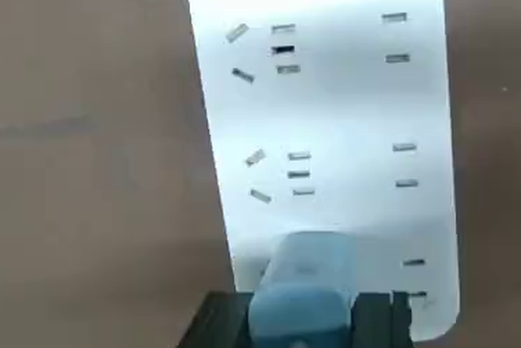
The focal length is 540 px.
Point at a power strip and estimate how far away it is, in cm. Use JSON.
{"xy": [312, 64], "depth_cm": 17.2}
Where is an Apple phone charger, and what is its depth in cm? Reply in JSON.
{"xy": [301, 311], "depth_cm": 13.3}
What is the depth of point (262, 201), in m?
0.18
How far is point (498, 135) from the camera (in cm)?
19.6
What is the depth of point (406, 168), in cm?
17.8
